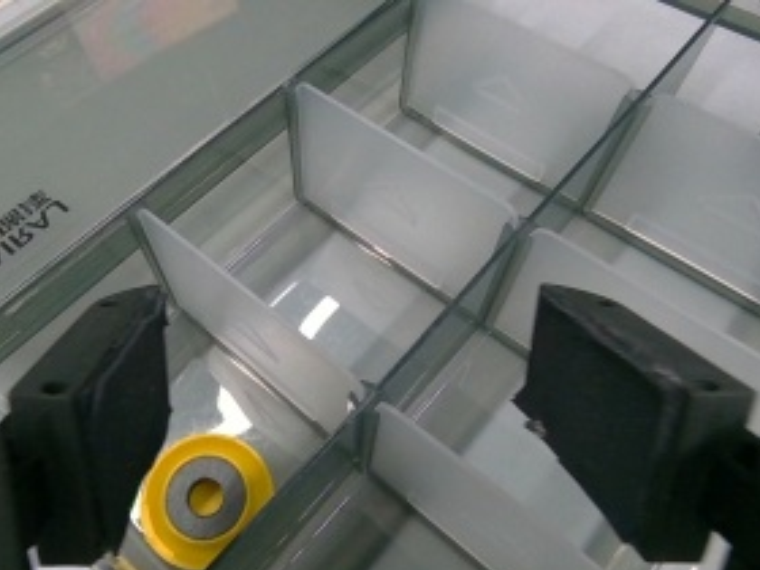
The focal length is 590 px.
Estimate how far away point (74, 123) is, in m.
0.197
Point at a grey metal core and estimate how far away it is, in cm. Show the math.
Position in the image: (210, 468)
Endpoints: (206, 457), (206, 538)
Size in the image = 538 - 457 = 81 px
Real size ≈ 1.7 cm
Depth = focal length × real size / size in the image = 590 × 1.7 / 81 = 12.4 cm
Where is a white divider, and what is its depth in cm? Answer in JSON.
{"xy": [215, 299], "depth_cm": 12.7}
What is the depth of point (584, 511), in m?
0.130
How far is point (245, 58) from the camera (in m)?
0.207
